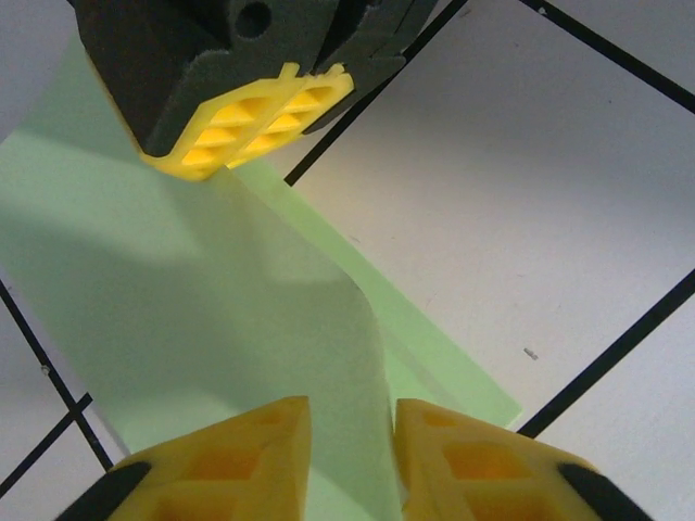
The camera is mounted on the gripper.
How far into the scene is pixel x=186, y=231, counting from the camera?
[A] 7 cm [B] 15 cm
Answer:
[B]
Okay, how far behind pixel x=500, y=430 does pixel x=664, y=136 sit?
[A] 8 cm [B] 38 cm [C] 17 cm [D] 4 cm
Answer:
[D]
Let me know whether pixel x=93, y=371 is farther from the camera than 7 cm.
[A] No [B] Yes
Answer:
[B]
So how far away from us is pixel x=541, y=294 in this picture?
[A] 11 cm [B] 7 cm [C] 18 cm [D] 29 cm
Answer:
[A]
